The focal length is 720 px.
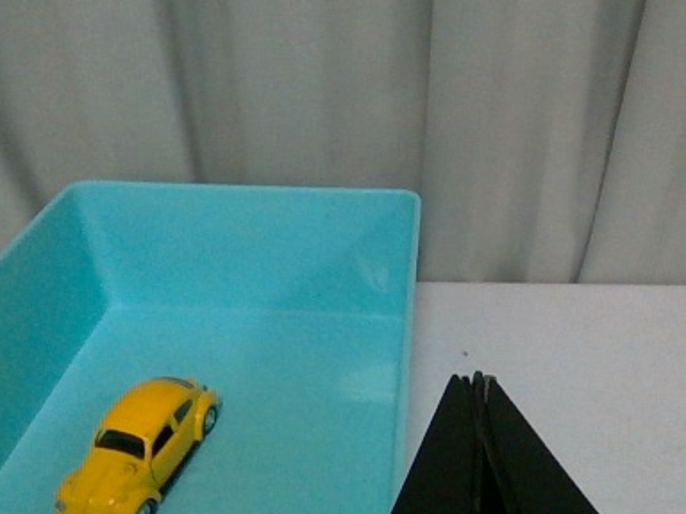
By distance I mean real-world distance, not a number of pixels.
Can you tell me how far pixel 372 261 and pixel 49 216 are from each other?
0.213 metres

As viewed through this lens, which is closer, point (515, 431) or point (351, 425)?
point (515, 431)

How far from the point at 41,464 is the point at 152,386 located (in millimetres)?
79

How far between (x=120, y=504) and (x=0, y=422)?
10.5 cm

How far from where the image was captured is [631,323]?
20.37 inches

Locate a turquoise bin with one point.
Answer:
(259, 207)

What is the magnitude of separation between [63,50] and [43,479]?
0.268 m

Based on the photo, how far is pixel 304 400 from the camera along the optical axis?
1.512 feet

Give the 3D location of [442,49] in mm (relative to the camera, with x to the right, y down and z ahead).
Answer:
(63, -131, 441)

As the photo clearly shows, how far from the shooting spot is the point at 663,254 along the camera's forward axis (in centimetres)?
53.4

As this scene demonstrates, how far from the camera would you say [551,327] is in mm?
516

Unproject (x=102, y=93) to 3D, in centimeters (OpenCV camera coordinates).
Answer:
(-15.9, -10.9, 48.2)

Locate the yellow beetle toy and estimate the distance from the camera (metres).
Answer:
[138,455], 0.384 metres

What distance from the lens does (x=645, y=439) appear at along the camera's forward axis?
429 mm

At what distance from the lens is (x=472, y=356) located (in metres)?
0.493

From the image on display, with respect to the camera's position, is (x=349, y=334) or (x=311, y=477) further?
(x=349, y=334)

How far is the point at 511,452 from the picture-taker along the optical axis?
0.080m

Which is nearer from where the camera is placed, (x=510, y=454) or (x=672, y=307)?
(x=510, y=454)

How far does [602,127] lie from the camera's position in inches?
18.77
